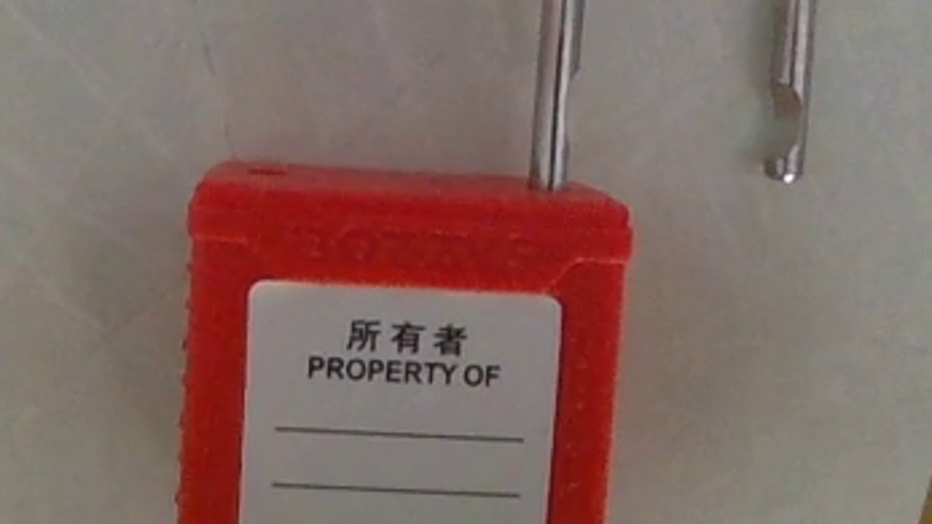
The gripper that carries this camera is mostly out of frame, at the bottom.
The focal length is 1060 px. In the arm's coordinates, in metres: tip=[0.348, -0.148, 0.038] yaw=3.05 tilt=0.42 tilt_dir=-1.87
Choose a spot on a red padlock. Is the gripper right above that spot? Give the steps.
Red padlock: at (396, 428)
Spot straight below the gripper: (388, 518)
Offset right in the image ≈ 0.000 m
Offset up in the image ≈ 0.008 m
Image right, in the arm's axes = (cos(yaw), sin(yaw)) = (cos(3.05), sin(3.05)) = (-0.996, 0.091)
Image up, in the arm's axes = (-sin(yaw), cos(yaw)) = (-0.091, -0.996)
Move = offset right × image right + offset up × image up = 0.000 × (-0.996, 0.091) + 0.008 × (-0.091, -0.996) = (-0.001, -0.008) m
Target = tip + move = (0.348, -0.148) + (-0.001, -0.008) = (0.347, -0.156) m
Length of the move = √((-0.001)² + (-0.008)²) = 0.008 m
Lined up (within 0.02 m)? 0.008 < 0.02, so yes
